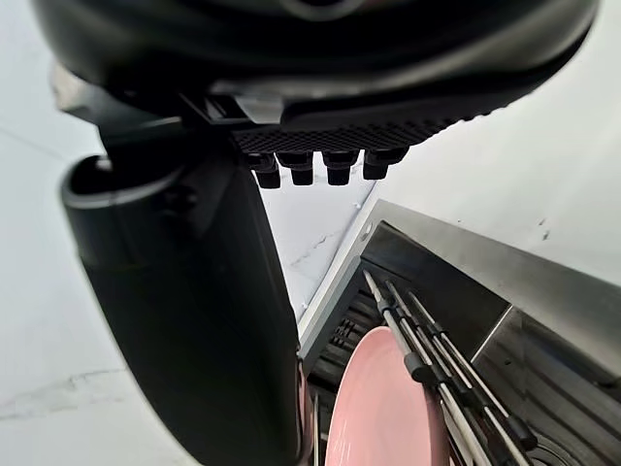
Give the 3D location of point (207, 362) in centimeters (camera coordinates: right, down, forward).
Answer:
(-2.1, 2.4, 5.6)

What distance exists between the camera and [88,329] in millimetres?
511

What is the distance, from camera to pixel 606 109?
13.6 centimetres

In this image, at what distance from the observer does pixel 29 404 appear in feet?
1.78

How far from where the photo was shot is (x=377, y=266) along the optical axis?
33.1 centimetres

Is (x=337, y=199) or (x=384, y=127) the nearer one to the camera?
(x=384, y=127)

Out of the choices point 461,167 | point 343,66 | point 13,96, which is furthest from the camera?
point 13,96

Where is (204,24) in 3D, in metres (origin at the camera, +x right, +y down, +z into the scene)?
(-0.015, -0.029, 0.040)

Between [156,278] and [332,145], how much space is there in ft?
0.18

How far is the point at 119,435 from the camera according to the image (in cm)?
56.5

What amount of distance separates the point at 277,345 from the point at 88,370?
65.2cm

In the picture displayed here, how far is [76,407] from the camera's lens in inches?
21.66

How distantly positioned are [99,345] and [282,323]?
2.007 ft

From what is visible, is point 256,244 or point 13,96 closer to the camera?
point 256,244

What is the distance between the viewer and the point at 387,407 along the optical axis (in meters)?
0.24

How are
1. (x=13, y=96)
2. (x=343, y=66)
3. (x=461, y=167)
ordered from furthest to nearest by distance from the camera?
(x=13, y=96) > (x=461, y=167) > (x=343, y=66)

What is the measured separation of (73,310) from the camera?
50.1cm

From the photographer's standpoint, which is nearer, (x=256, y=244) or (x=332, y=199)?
(x=256, y=244)

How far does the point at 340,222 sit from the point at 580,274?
0.40m

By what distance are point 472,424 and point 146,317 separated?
12.3 centimetres

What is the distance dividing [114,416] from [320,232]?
0.53 m

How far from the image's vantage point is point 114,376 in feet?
1.76

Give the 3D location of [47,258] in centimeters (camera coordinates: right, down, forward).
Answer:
(-43.8, 3.5, 47.6)
